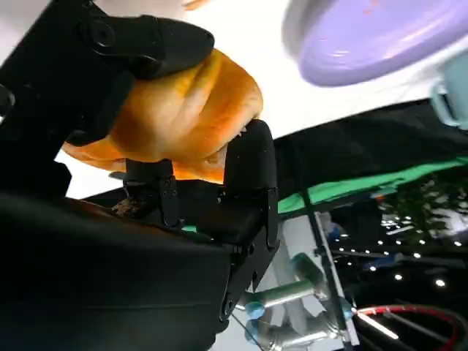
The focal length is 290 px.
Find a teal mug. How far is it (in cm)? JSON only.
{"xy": [455, 74], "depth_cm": 39.1}
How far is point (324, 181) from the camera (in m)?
0.801
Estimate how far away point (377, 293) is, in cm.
531.5
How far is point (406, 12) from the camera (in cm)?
24.9
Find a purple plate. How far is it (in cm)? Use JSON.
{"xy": [361, 40], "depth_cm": 26.9}
